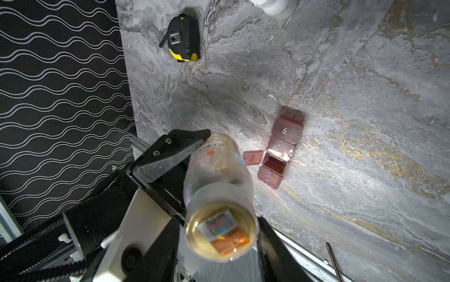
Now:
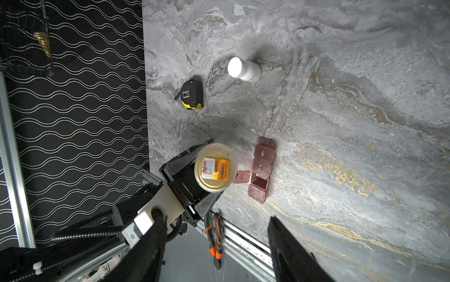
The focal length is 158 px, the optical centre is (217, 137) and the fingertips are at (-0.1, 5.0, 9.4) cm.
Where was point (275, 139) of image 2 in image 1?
[303, 111]
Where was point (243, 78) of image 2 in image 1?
[270, 9]
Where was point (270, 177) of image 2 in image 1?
[289, 161]
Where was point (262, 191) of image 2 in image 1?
[277, 176]
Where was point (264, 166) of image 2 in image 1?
[285, 146]
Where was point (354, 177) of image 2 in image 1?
[418, 172]
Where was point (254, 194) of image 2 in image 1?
[266, 178]
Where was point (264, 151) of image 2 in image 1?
[288, 129]
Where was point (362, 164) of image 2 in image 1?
[440, 158]
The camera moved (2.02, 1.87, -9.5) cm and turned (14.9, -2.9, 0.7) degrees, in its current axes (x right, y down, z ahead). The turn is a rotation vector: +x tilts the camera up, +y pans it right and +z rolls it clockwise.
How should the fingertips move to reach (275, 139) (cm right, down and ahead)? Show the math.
In image 1: (303, 111)
Lens distortion: small
With the camera's turn undone = (303, 111) rotated by (-14.9, 2.9, -0.7) degrees = (313, 151)
Shift in x = 313 - 275 = 38 px
Pixels from centre = 313 - 217 = 96 px
Depth = (focal length × move right - pixels from centre × move ahead) / shift = (158 × 2.02 - 96 × (-9.5)) / 38 = (319.16 - (-912)) / 38 = 1231.16 / 38 = 32.4 cm
Right of the camera = (x - centre x) × depth / focal length = (275 - 217) × 32.4 / 158 = 11.9 cm
Down from the camera = (y - centre y) × depth / focal length = (139 - 137) × 32.4 / 158 = 0.4 cm
From the fingertips = (right, down, depth) - fingertips = (11.9, 0.4, 32.4) - (-0.1, 5.0, 9.4) = (12.0, -4.6, 23.0) cm
If I closed now, would that point be between the fingertips? no
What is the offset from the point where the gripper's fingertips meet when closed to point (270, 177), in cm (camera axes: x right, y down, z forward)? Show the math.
In image 1: (289, 161)
Lens distortion: small
With the camera's turn undone = (289, 161) rotated by (-14.9, 2.9, -0.7) degrees = (306, 206)
Shift in x = 306 - 270 = 36 px
Pixels from centre = 306 - 217 = 89 px
Depth = (focal length × move right - pixels from centre × move ahead) / shift = (158 × 2.02 - 89 × (-9.5)) / 36 = (319.16 - (-845.5)) / 36 = 1164.66 / 36 = 32.4 cm
Right of the camera ≈ 10.9 cm
Down from the camera ≈ 7.8 cm
From the fingertips = (right, down, depth) - fingertips = (10.9, 7.8, 32.4) - (-0.1, 5.0, 9.4) = (11.0, 2.8, 23.0) cm
If I closed now, would that point be between the fingertips? no
